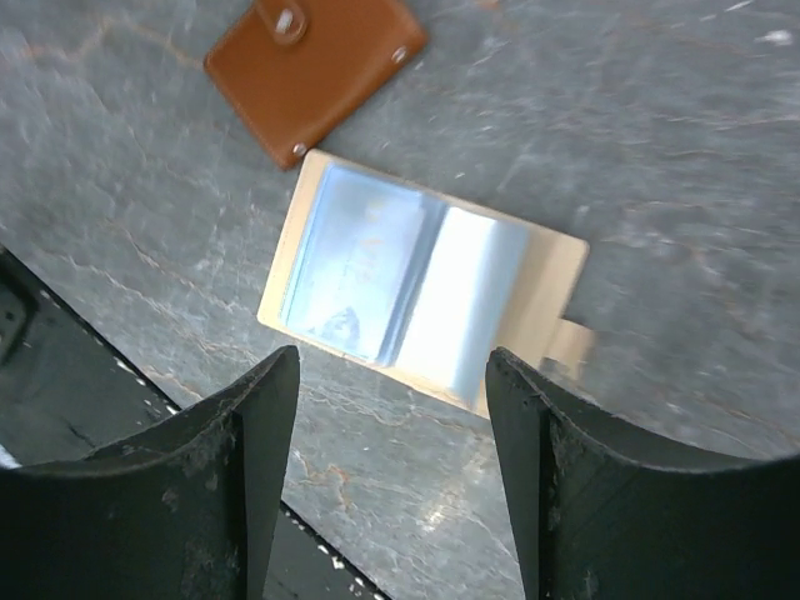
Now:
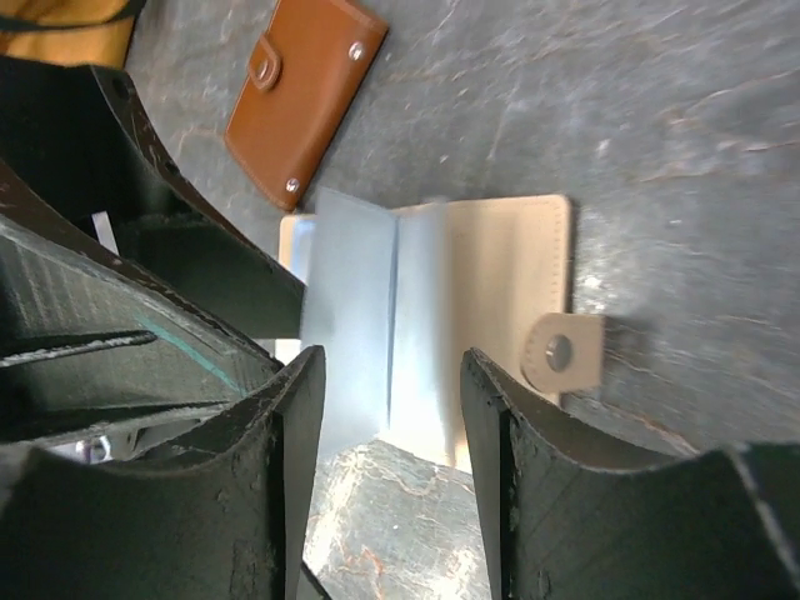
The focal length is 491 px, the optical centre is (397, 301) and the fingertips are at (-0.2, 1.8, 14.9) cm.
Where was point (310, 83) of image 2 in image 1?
[342, 62]
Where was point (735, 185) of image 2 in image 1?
[651, 259]
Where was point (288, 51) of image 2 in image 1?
[317, 17]
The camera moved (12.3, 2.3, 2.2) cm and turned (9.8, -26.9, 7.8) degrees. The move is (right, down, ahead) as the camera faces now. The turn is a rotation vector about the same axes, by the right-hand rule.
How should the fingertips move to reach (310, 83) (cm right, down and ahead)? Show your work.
Same point in image 1: (342, 62)
Lens distortion: small
Corrected for the turn = (342, 62) rotated by (-9.8, 26.9, -7.8) degrees = (549, 145)
Shift in x = 549 − 310 = 239 px
Pixels from centre = 549 − 397 = 152 px
Depth = (focal length × move right − pixels from centre × move ahead) ÷ shift = (491 × 12.3 − 152 × 2.2) ÷ 239 = (6039.3 − 334.4) ÷ 239 = 5704.9 ÷ 239 = 23.9 cm
Right of the camera = (x − centre x) × depth ÷ focal length = (310 − 397) × 23.9 ÷ 491 = -4.2 cm
Down from the camera = (y − centre y) × depth ÷ focal length = (83 − 301) × 23.9 ÷ 491 = -10.6 cm
From the fingertips = (right, down, depth) − fingertips = (-4.2, -10.6, 23.9) − (-0.2, 1.8, 14.9) = (-4.0, -12.4, 9.0) cm
Between the fingers? no
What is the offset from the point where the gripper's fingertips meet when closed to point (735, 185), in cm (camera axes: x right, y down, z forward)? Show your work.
Same point in image 1: (651, 259)
Lens distortion: small
Corrected for the turn = (651, 259) rotated by (-9.8, 26.9, -7.8) degrees = (1065, 272)
Shift in x = 1065 − 735 = 330 px
Pixels from centre = 1065 − 397 = 668 px
Depth = (focal length × move right − pixels from centre × move ahead) ÷ shift = (491 × 12.3 − 668 × 2.2) ÷ 330 = (6039.3 − 1469.6) ÷ 330 = 4569.7 ÷ 330 = 13.8 cm
Right of the camera = (x − centre x) × depth ÷ focal length = (735 − 397) × 13.8 ÷ 491 = 9.5 cm
Down from the camera = (y − centre y) × depth ÷ focal length = (185 − 301) × 13.8 ÷ 491 = -3.3 cm
From the fingertips = (right, down, depth) − fingertips = (9.5, -3.3, 13.8) − (-0.2, 1.8, 14.9) = (9.7, -5.1, -1.1) cm
Between the fingers? no
